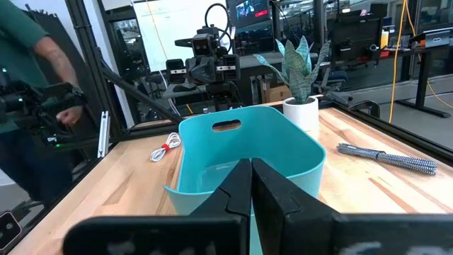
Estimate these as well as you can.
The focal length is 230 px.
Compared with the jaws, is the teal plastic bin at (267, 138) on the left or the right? right
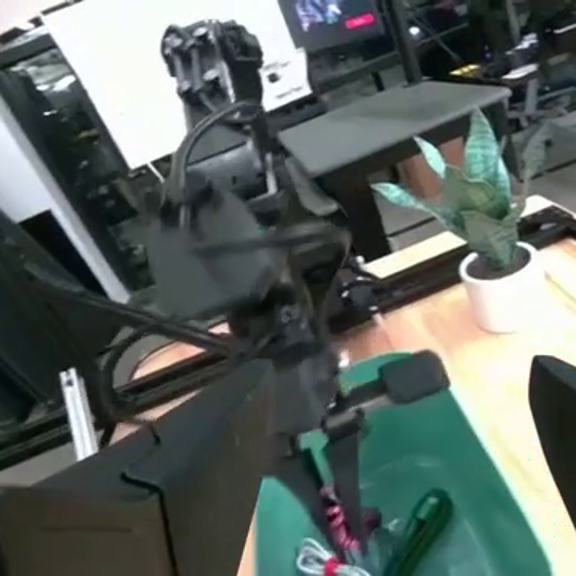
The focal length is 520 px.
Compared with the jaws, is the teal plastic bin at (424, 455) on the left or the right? right
